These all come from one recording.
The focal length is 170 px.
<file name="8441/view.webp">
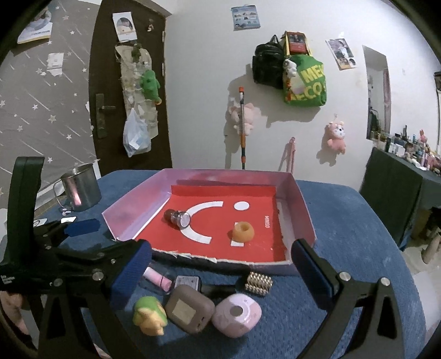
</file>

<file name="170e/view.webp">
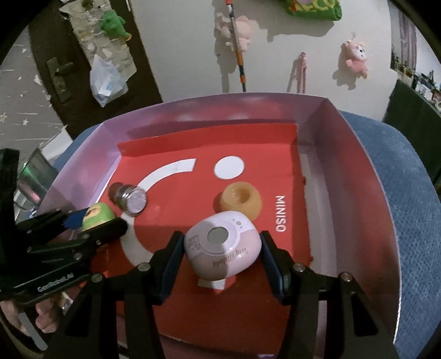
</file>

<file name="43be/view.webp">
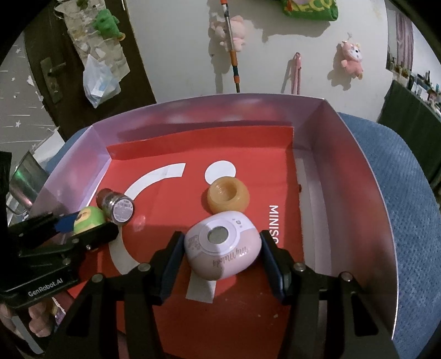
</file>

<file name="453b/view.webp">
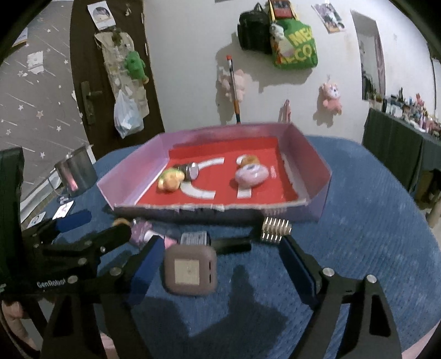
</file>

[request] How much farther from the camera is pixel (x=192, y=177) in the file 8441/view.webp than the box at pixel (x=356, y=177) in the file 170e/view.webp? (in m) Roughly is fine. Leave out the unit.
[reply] 0.33
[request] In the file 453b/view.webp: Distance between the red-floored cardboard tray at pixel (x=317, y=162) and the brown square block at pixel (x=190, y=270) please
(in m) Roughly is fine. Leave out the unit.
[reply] 0.19
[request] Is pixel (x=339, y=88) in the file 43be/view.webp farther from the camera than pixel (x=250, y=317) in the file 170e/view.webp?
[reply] Yep.
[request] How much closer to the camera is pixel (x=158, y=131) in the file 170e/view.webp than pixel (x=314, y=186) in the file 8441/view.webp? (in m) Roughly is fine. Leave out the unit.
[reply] 0.23
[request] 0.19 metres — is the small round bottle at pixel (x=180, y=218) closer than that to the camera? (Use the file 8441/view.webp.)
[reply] Nope.
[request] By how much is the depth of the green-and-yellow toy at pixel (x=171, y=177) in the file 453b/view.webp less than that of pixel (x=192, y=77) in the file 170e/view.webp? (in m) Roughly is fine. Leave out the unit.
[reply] 0.80
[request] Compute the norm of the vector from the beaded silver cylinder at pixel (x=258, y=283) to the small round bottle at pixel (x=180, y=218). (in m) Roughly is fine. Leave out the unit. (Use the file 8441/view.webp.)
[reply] 0.18
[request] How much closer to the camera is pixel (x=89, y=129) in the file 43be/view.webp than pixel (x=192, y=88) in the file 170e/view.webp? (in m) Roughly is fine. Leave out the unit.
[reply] 0.95
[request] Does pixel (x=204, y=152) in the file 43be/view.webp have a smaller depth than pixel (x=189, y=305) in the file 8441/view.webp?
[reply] Nope.
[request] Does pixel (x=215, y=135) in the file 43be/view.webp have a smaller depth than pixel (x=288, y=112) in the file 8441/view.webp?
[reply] Yep.
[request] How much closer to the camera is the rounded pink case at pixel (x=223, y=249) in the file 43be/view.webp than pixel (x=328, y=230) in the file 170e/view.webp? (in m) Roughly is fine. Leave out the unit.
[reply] 0.02
